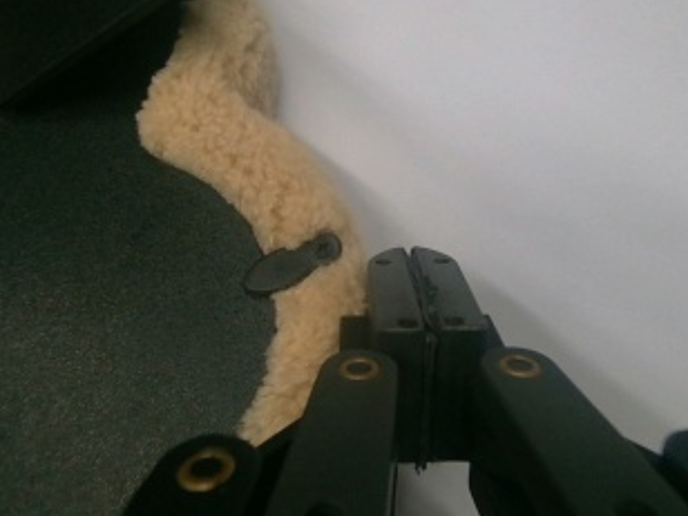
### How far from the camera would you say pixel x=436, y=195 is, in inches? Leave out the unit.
5.2

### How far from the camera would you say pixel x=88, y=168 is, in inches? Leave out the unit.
4.4

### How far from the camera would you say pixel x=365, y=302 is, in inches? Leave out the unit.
3.7

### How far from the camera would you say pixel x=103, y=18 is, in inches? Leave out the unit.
4.0

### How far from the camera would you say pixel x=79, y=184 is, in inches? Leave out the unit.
4.4

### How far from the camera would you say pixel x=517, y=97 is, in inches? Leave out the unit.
5.6

